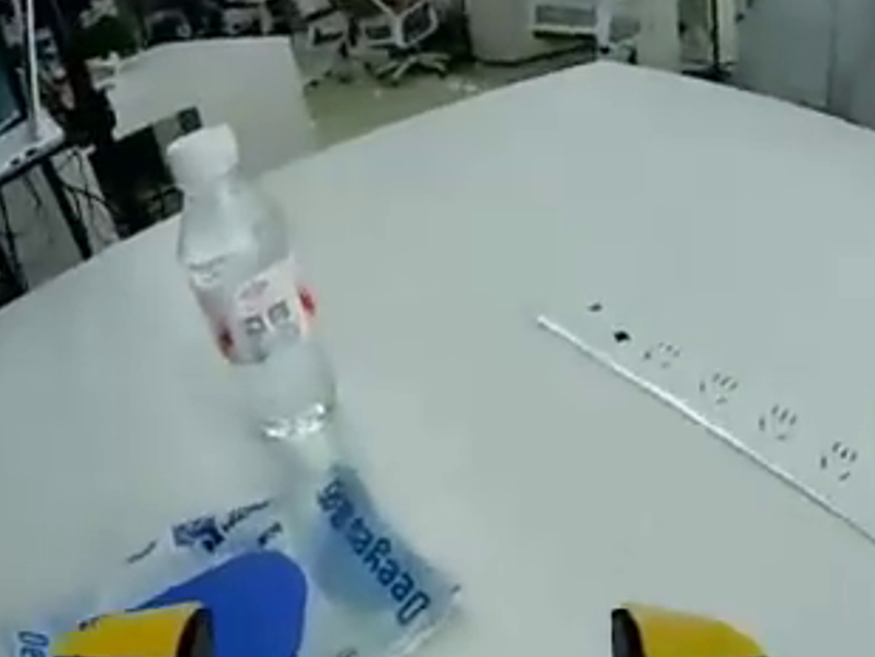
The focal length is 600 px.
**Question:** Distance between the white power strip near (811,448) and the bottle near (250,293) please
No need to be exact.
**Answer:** 12 in

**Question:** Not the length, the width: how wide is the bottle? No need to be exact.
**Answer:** 2 in

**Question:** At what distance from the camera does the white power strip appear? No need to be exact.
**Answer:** 11 in

